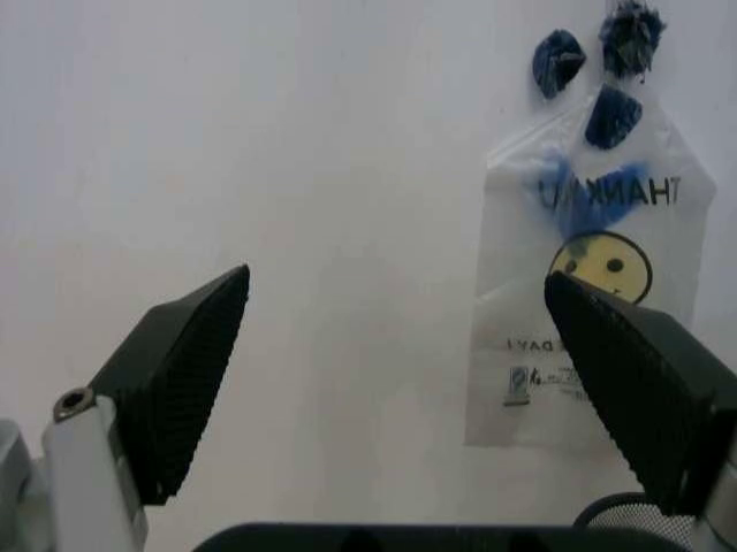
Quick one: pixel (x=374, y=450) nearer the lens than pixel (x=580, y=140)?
no
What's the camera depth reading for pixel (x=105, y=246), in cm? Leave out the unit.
43
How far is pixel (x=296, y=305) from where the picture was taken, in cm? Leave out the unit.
45
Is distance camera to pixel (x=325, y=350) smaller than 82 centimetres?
yes
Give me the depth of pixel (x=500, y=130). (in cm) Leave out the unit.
41
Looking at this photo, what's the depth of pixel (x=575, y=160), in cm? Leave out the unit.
42
